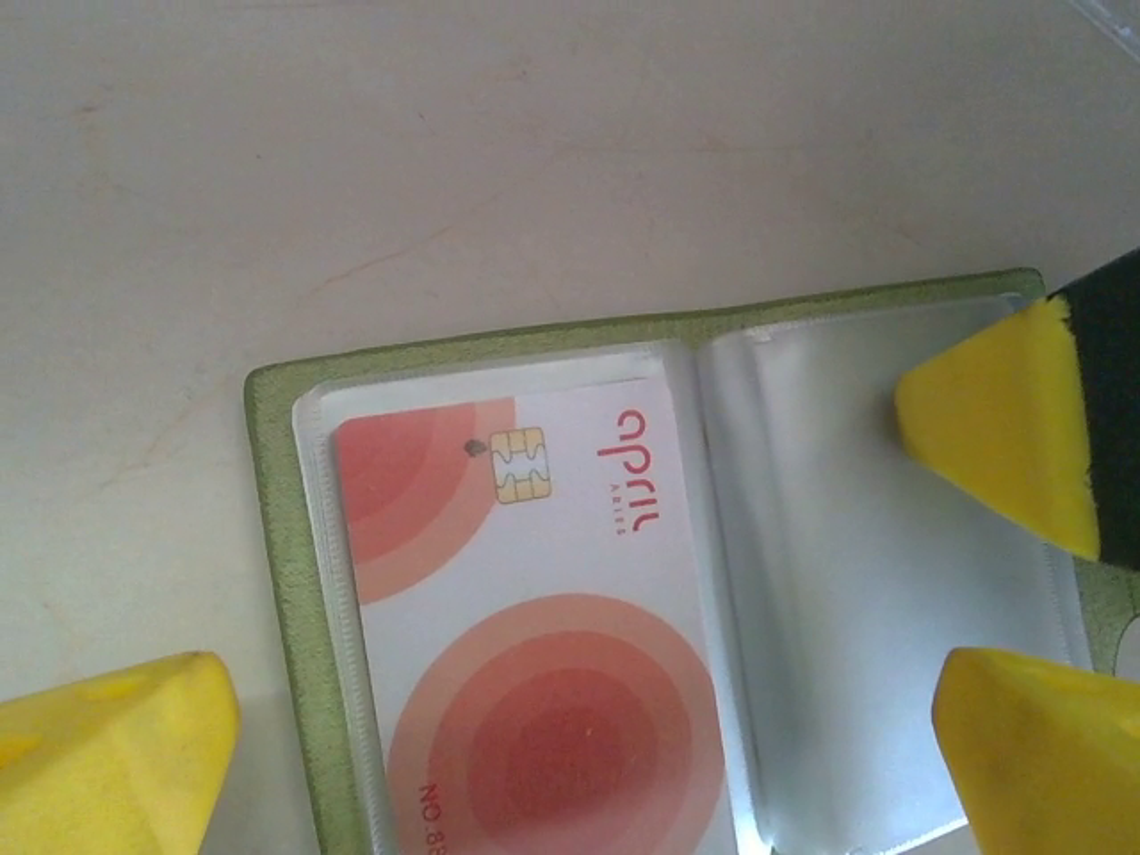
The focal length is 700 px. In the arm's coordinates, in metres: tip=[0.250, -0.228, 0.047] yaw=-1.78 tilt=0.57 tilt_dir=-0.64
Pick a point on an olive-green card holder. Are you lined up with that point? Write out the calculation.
Olive-green card holder: at (287, 537)
Spot straight below the gripper: (550, 650)
Error right in the image: about -0.042 m
Error up in the image: about 0.019 m
Image right, in the arm's axes = (cos(yaw), sin(yaw)) = (cos(-1.78), sin(-1.78)) = (-0.208, -0.978)
Image up, in the arm's axes = (-sin(yaw), cos(yaw)) = (0.978, -0.208)
Move = error right * image right + error up * image up = -0.042 * (-0.208, -0.978) + 0.019 * (0.978, -0.208) = (0.027, 0.037) m
Goal = tip + move = (0.250, -0.228) + (0.027, 0.037) = (0.277, -0.191) m
Length of the move = sqrt(0.027^2 + 0.037^2) = 0.046 m
Lined up (within 0.02 m)? 0.046 >= 0.02, so no
